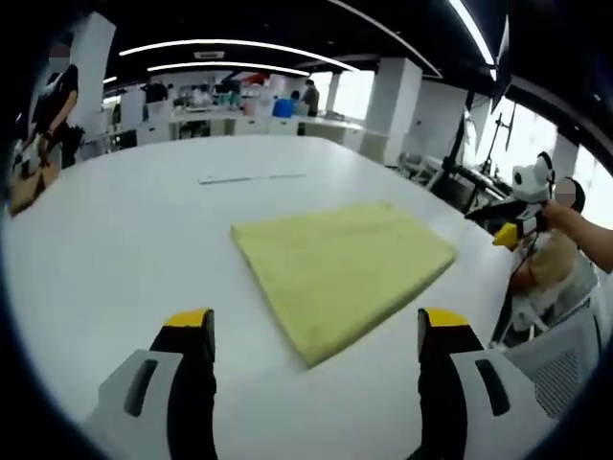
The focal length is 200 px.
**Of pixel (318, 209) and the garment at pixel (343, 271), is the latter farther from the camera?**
No.

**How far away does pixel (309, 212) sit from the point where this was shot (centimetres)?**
About 39 cm.

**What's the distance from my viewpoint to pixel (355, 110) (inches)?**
About 180 in.

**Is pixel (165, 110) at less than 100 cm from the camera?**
No.

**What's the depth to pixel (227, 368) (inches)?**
About 5 in.

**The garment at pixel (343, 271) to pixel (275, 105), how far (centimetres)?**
About 259 cm.

